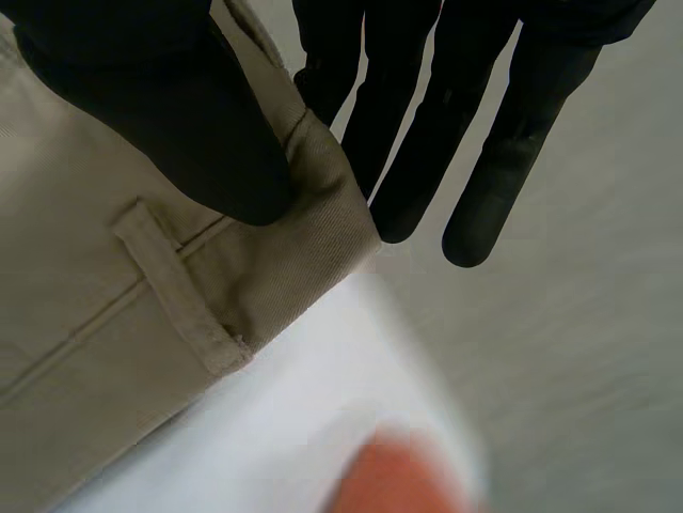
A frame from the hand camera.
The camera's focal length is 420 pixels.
Question: Depth of the orange cloth seen at x=400, y=475 from the viewer, in cm?
Answer: 38.7cm

Question: Depth of the spot at pixel x=120, y=465 from the viewer, in cm?
Answer: 24.3cm

Question: Depth of the spot at pixel x=655, y=400 from the viewer, in cm?
Answer: 54.3cm

Question: Depth of the spot at pixel x=265, y=480 from the viewer, in cm?
Answer: 32.0cm

Question: Depth of the spot at pixel x=479, y=440 from the viewer, in cm?
Answer: 63.3cm

Question: Depth of the spot at pixel x=572, y=114 from the viewer, in cm?
Answer: 52.3cm

Question: The spot at pixel x=492, y=339 is how far from the orange cloth seen at x=400, y=475, in cm?
Answer: 28.3cm

Question: How far is the spot at pixel x=492, y=339 from where the picture was taken, in cm?
Answer: 60.3cm

